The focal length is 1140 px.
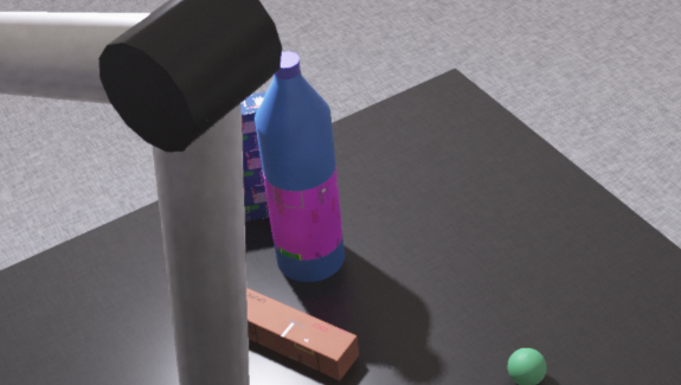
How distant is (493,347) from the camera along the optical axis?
1.339 m

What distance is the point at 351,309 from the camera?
139.8cm

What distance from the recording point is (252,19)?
2.155 ft

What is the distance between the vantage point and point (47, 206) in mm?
2666

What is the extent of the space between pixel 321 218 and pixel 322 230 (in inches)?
0.78

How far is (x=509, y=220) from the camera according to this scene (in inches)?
58.81

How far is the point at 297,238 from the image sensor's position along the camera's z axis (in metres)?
1.387

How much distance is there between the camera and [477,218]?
1501mm

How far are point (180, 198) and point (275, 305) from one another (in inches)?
25.97

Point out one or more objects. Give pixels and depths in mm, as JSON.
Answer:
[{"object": "ball", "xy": [526, 366], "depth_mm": 1267}, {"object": "box", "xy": [300, 335], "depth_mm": 1324}, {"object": "bottle", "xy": [300, 175], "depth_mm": 1318}]

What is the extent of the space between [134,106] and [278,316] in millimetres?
719

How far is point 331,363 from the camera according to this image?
4.275 feet

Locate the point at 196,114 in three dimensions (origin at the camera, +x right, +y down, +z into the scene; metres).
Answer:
(-0.080, -0.043, 0.630)

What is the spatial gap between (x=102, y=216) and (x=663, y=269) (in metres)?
1.542

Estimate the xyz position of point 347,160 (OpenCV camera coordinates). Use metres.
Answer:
(0.010, -0.045, 1.606)
